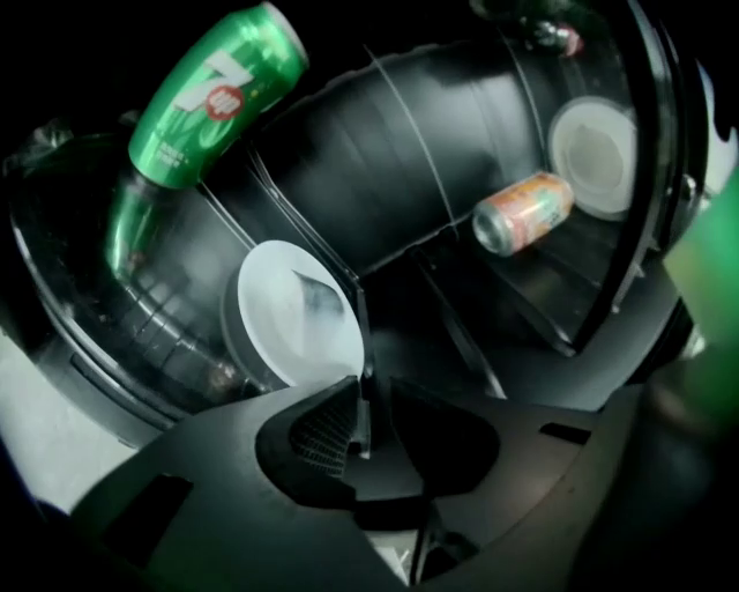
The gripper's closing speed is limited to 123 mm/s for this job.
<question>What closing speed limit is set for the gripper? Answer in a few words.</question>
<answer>123 mm/s</answer>
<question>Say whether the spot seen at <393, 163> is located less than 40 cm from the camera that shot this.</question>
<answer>yes</answer>
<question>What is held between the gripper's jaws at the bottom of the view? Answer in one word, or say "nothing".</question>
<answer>Nothing</answer>
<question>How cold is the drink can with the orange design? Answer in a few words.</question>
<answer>Can't tell from the photo</answer>
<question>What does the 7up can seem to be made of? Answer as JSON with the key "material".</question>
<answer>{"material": "metal"}</answer>
